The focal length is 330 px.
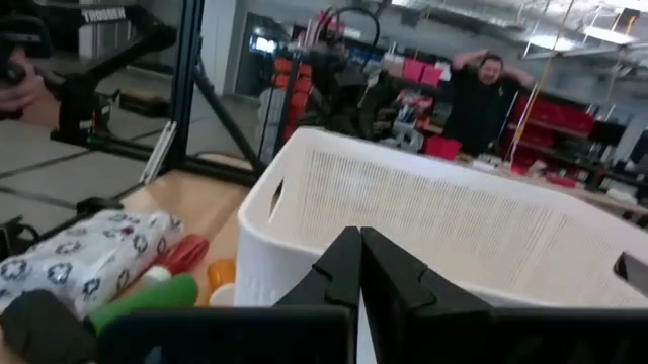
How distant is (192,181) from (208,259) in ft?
0.964

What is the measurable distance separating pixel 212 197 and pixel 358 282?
64.1 centimetres

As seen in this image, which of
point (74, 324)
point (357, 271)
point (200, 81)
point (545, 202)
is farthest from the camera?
point (200, 81)

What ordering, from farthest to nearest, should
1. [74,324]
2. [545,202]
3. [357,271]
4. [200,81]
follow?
[200,81] → [545,202] → [74,324] → [357,271]

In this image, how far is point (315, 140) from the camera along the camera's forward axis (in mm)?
409

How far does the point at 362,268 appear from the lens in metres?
0.087

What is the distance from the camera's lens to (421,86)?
7.337 feet

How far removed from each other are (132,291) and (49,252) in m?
0.095

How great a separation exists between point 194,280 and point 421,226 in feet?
0.963

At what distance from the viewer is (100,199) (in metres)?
0.541

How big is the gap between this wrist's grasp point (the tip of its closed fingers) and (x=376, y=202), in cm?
32.6

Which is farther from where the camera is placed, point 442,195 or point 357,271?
point 442,195

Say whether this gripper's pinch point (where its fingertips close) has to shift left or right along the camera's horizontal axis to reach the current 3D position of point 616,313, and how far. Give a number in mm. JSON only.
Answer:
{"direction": "right", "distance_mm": 21}

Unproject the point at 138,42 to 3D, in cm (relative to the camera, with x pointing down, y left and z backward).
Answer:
(-34.7, 46.0, -79.8)

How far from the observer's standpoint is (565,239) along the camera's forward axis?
0.411 m

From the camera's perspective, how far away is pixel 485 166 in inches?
98.41

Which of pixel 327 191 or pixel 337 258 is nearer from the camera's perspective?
pixel 337 258

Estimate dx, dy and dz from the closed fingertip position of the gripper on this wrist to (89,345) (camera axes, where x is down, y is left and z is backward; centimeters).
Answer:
(11.8, 21.0, -16.6)

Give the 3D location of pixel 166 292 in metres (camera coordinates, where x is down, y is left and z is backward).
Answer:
(0.120, 0.175, -0.359)

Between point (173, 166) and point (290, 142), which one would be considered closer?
point (290, 142)

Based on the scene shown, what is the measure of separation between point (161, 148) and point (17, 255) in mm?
343

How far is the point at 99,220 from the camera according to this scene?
42.5cm

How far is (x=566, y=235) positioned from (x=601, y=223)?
0.153 ft

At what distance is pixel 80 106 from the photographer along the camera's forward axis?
0.725 metres

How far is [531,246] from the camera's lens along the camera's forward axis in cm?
43.6

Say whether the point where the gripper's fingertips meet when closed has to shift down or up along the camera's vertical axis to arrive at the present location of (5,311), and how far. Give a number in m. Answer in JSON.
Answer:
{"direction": "down", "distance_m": 0.093}

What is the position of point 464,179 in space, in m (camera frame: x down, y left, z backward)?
(-0.006, -0.181, -0.425)
